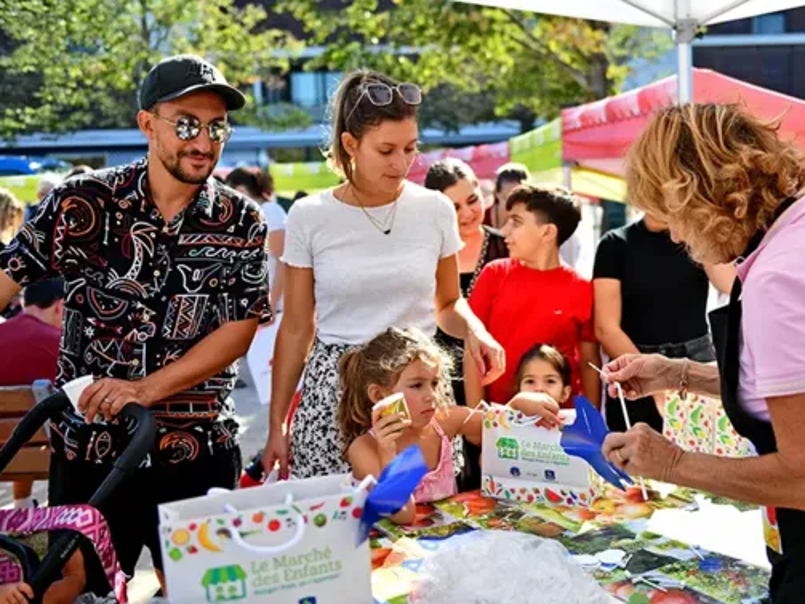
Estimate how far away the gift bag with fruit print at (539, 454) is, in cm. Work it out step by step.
Endpoints: (481, 478), (599, 478)
Real span ≈ 31.5 cm
Apparent span = 599 − 481 = 118 px
Focal length ≈ 960 px
Distance = focal length × real span ÷ apparent span = 960 × 31.5 ÷ 118 = 256.3 cm
